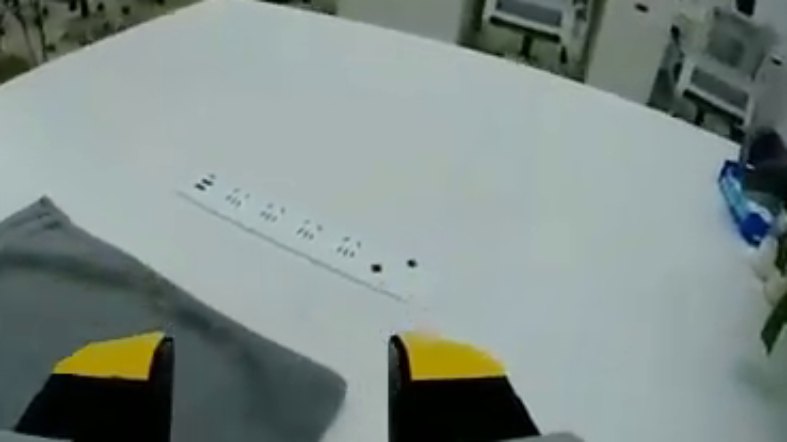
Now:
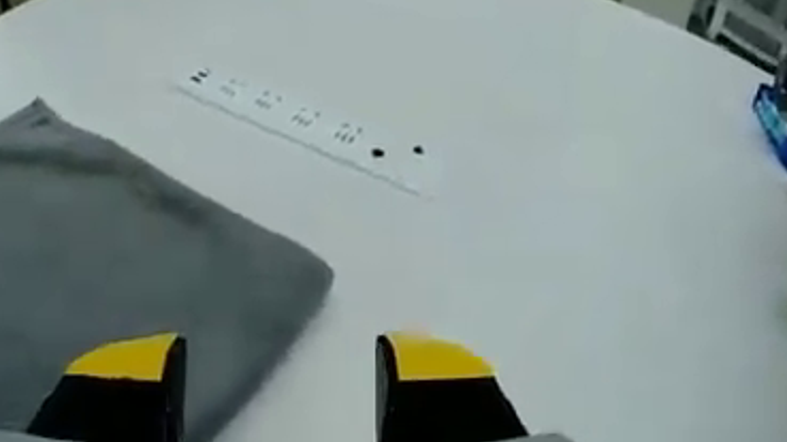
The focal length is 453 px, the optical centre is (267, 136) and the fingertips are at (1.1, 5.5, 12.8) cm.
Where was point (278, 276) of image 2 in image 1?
[298, 392]
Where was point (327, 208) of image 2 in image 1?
[334, 322]
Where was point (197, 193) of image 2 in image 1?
[218, 312]
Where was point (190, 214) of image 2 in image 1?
[215, 334]
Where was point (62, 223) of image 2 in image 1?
[87, 335]
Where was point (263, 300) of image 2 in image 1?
[284, 413]
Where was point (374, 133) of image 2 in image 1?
[372, 248]
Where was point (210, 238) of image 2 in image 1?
[233, 355]
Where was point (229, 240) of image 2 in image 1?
[252, 359]
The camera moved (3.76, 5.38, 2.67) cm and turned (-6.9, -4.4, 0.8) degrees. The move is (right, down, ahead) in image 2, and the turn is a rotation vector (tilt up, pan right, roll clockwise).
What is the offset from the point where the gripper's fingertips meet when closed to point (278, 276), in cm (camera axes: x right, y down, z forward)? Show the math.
Match in image 1: (298, 392)
Lens distortion: too large to triangulate
Depth ~ 25.0 cm
Right of the camera ~ 0.6 cm
Down from the camera ~ 8.0 cm
From the fingertips = (right, down, depth) - fingertips = (0.6, 8.0, 25.0) - (1.1, 5.5, 12.8) = (-0.5, 2.5, 12.2) cm
Is that point where the fingertips would close? no
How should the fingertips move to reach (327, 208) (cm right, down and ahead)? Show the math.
Match in image 1: (334, 322)
Lens distortion: too large to triangulate
Depth ~ 30.9 cm
Right of the camera = (x - centre x) * depth / focal length = (327 - 267) * 30.9 / 453 = 4.1 cm
Down from the camera = (y - centre y) * depth / focal length = (208 - 136) * 30.9 / 453 = 4.9 cm
From the fingertips = (right, down, depth) - fingertips = (4.1, 4.9, 30.9) - (1.1, 5.5, 12.8) = (3.0, -0.6, 18.1) cm
Is that point where the fingertips would close? no
